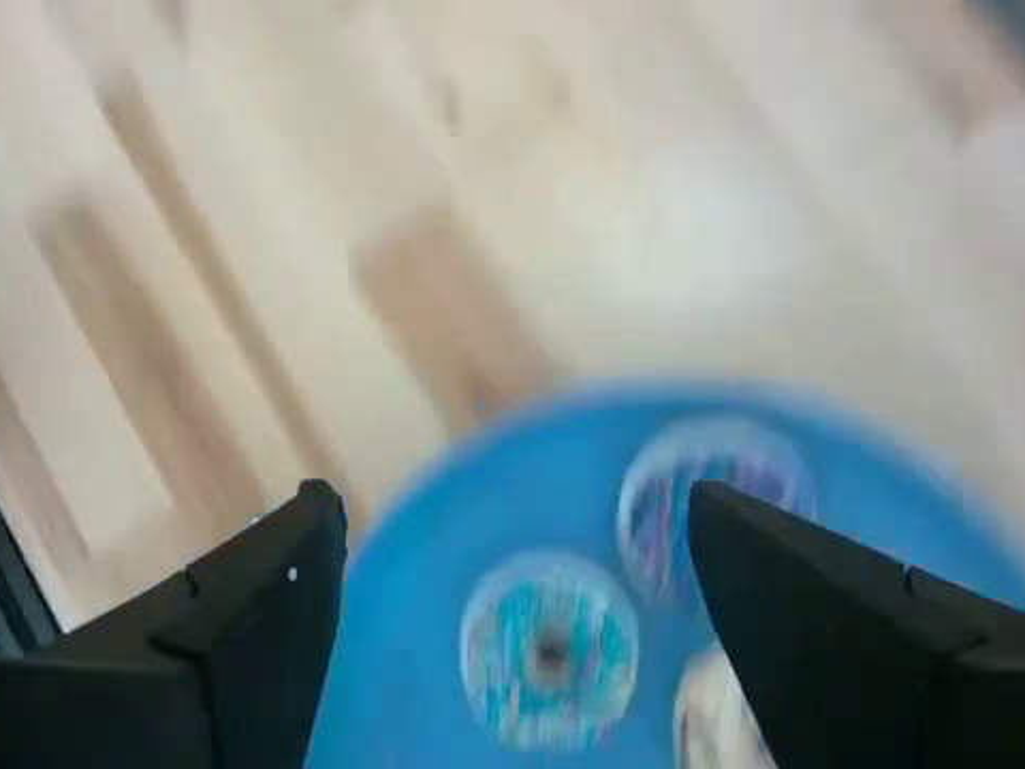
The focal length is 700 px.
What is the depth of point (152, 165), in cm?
22.8
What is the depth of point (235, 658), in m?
0.07
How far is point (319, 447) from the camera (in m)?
0.21
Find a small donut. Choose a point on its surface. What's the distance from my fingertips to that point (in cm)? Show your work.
Where the fingertips would meet: at (520, 507), depth: about 10.9 cm
Small donut: at (547, 626), depth: about 18.7 cm
Ahead = object depth - fingertip depth = 18.7 - 10.9 = 7.8 cm
Right of the fingertips: about 1.5 cm
Down from the fingertips: about 4.6 cm
Straight-line distance = sqrt(ahead^2 + right^2 + down^2) = sqrt(7.8^2 + 1.5^2 + 4.6^2) = 9.2 cm
